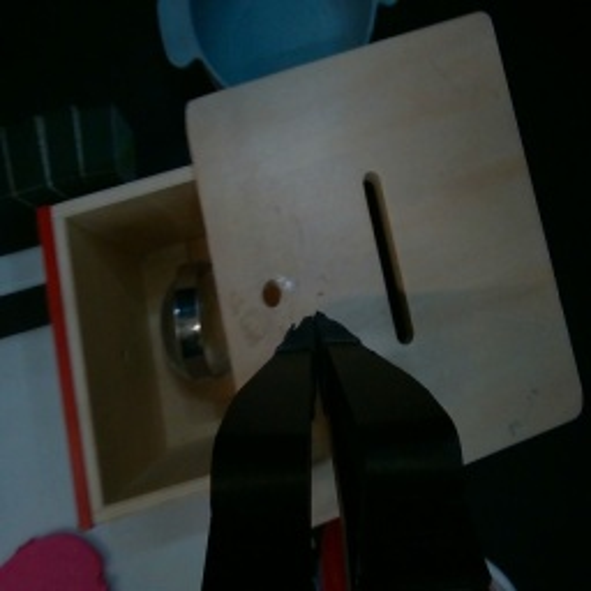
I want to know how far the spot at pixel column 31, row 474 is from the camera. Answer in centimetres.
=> 25.9 cm
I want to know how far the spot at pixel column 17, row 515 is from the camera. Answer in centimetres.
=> 25.6 cm
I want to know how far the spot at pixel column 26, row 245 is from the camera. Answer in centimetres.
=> 27.7 cm
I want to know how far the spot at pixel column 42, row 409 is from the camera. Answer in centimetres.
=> 26.4 cm
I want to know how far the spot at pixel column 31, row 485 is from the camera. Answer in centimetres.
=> 25.9 cm
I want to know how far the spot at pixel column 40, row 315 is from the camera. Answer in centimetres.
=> 27.1 cm
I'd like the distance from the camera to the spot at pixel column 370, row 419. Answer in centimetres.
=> 7.7 cm
